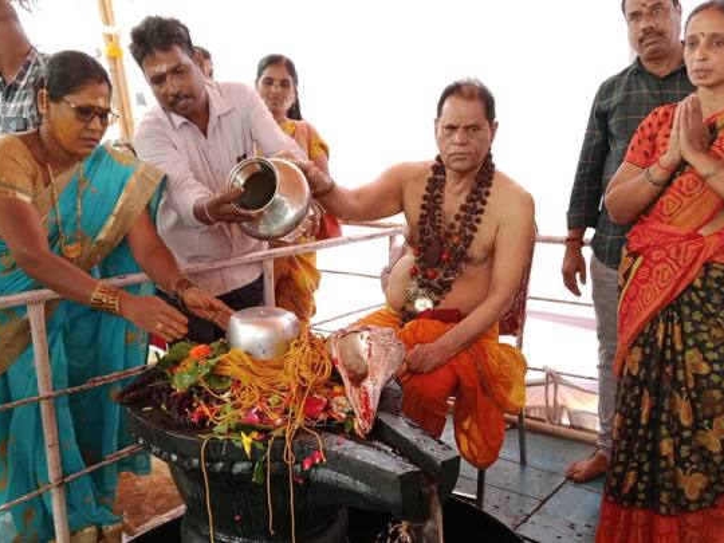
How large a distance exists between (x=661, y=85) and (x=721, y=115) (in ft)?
2.03

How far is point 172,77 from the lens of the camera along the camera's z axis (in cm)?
262

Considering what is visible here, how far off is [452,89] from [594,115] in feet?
3.12

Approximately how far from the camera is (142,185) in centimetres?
236

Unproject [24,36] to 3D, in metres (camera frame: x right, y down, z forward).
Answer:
(-1.52, -1.06, 2.97)

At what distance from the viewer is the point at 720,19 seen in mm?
2192

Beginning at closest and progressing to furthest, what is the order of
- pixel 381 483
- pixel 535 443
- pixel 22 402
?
pixel 381 483 < pixel 22 402 < pixel 535 443

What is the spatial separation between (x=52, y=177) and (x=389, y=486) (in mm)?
1560

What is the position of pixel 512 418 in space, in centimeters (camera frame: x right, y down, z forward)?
(87, 85, 387)

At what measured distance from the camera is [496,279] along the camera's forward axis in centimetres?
258

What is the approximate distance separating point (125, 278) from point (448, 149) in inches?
50.3

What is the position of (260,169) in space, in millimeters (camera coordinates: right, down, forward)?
(-348, -350, 2279)

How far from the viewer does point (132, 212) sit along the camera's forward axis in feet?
7.69

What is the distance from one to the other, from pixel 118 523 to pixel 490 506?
1.63 meters

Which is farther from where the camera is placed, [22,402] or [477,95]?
[477,95]

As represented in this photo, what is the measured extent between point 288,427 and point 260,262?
1.52m

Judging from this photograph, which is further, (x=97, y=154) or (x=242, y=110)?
(x=242, y=110)

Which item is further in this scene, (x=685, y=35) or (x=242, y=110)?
(x=242, y=110)

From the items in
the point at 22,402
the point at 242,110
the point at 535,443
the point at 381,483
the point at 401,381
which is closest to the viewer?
the point at 381,483

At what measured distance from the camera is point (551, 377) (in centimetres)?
382

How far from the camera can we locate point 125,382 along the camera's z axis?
253 cm

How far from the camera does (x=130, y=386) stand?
1.84m

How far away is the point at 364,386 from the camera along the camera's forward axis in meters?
1.74
